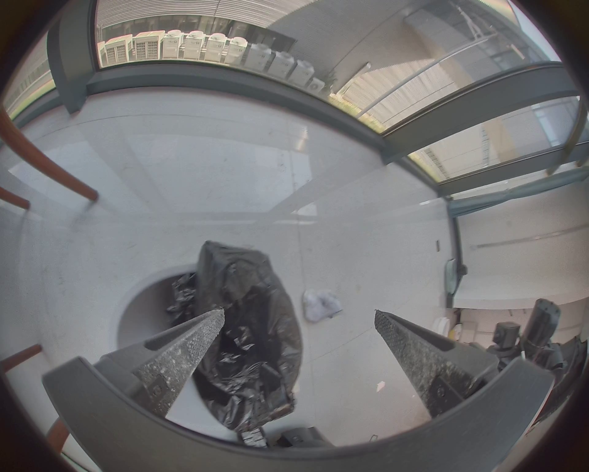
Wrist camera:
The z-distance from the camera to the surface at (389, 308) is 0.69 m.
